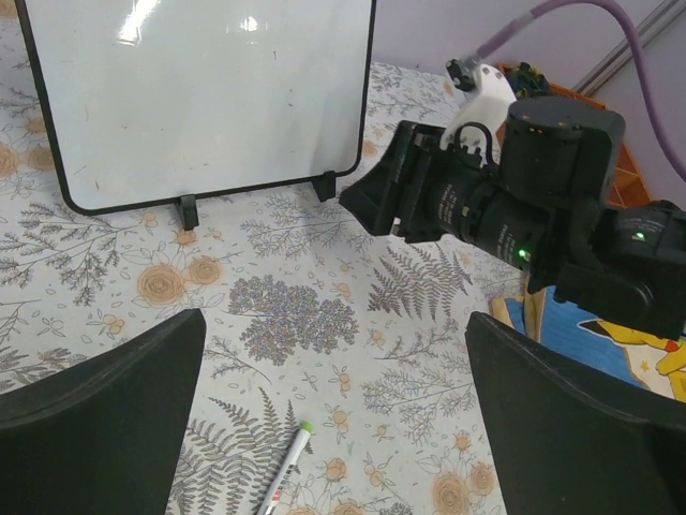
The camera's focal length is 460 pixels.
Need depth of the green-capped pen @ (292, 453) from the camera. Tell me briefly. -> Seen from the camera, the green-capped pen @ (292, 453) lies at a depth of 0.372 metres.
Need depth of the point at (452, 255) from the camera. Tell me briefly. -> Seen from the camera, the point at (452, 255) lies at a depth of 0.570 metres.
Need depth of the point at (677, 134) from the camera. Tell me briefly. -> Seen from the camera, the point at (677, 134) lies at a depth of 0.750 metres.
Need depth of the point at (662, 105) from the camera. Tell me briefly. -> Seen from the camera, the point at (662, 105) lies at a depth of 0.769 metres.
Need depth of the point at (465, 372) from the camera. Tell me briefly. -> Seen from the camera, the point at (465, 372) lies at a depth of 0.492 metres.
